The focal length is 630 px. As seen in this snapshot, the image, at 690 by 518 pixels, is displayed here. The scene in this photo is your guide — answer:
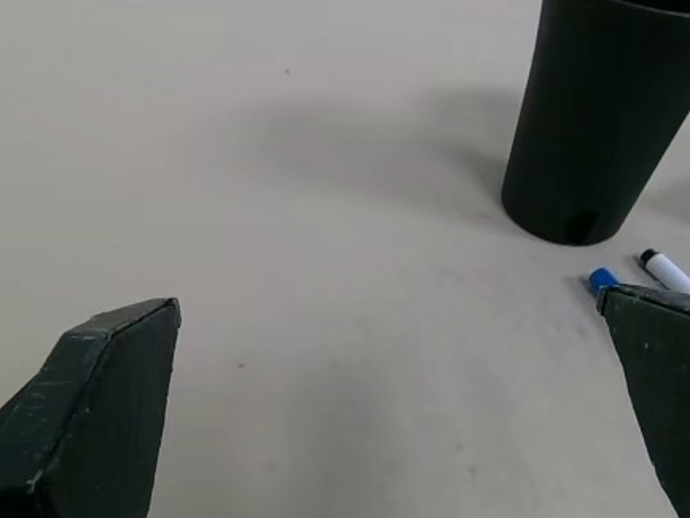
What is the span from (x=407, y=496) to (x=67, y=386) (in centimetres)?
14.5

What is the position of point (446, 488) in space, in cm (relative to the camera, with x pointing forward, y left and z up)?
(19.4, -3.1, -7.0)

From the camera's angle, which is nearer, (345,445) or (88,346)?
(88,346)

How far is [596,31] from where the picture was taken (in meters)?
0.213

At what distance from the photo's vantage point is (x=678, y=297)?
92mm

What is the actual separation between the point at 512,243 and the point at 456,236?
0.080 feet

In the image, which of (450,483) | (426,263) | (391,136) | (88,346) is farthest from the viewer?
(391,136)

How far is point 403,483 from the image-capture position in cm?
19.4

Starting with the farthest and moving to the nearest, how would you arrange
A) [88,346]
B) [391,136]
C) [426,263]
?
[391,136] > [426,263] > [88,346]

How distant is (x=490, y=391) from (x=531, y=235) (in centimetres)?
9.0

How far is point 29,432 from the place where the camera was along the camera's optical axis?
63 mm

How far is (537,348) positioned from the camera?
0.232 m

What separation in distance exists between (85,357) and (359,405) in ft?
0.484

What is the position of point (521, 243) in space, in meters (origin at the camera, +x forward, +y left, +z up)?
(0.276, -0.077, 0.007)

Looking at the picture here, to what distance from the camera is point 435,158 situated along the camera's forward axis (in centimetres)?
31.3

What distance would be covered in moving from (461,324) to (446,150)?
0.372 ft

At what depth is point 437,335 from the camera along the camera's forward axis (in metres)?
0.235

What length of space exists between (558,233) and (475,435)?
0.352ft

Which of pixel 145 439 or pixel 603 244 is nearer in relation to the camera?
pixel 145 439

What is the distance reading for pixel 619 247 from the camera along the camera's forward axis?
0.917 feet

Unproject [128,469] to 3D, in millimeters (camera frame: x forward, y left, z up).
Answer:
(78, 27, -26)

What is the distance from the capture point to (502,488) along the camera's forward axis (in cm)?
19.5

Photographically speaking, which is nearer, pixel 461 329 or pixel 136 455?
pixel 136 455
